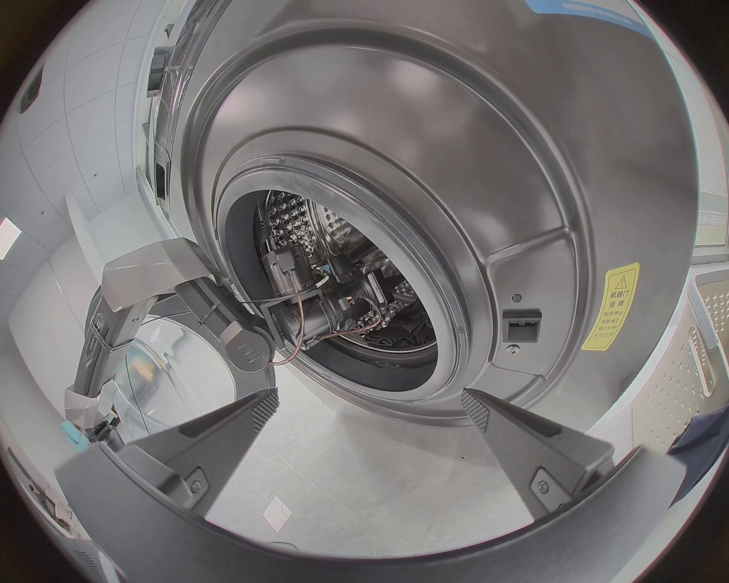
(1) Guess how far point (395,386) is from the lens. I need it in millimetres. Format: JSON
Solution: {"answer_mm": 248}
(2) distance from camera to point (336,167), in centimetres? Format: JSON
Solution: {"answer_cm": 9.2}
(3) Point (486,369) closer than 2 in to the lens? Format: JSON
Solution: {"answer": false}
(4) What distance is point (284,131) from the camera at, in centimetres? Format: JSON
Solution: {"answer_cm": 8.9}
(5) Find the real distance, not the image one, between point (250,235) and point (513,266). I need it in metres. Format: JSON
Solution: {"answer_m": 0.289}
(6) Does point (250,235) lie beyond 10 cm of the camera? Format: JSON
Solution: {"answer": true}
